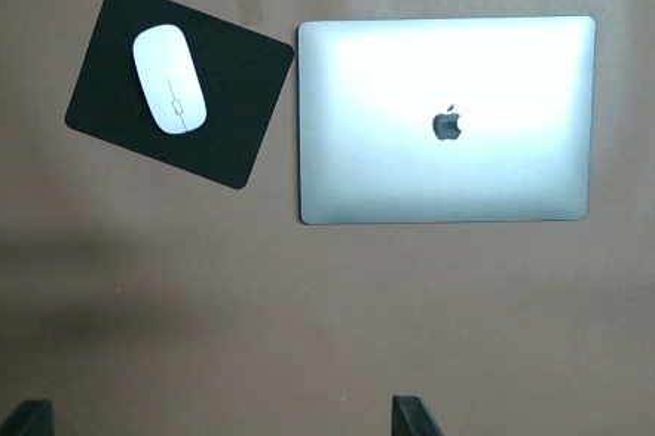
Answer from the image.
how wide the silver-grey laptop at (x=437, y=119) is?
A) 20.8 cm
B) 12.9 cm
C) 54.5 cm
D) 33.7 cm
A
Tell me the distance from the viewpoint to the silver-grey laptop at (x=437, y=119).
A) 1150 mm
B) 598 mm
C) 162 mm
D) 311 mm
B
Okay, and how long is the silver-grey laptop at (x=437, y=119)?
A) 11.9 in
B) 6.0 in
A
